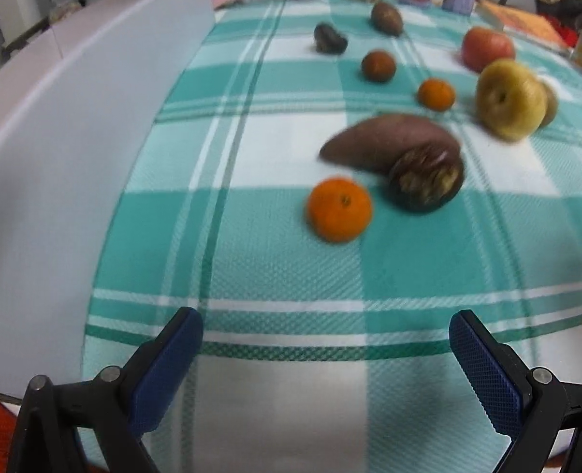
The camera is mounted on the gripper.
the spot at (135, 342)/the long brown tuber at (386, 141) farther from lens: The long brown tuber at (386, 141).
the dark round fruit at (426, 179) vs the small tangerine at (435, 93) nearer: The dark round fruit.
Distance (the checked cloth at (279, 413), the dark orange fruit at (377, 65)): 26 centimeters.
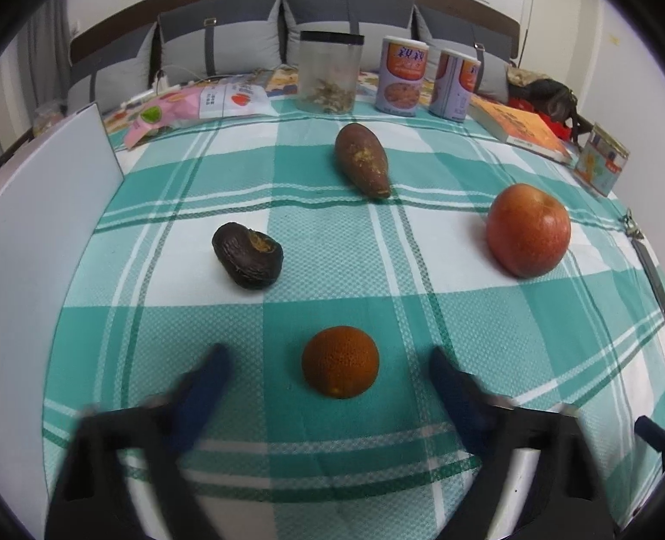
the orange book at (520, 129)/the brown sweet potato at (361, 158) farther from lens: The orange book.
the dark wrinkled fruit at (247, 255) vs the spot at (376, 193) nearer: The dark wrinkled fruit at (247, 255).
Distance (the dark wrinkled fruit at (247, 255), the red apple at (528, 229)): 16 centimeters.
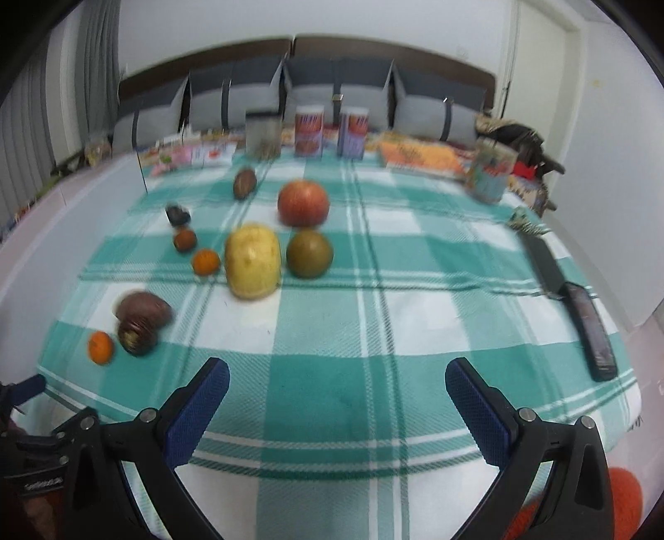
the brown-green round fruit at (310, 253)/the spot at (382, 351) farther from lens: The brown-green round fruit at (310, 253).
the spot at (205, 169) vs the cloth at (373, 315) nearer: The cloth at (373, 315).
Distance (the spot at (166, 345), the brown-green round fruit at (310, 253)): 16 centimeters.
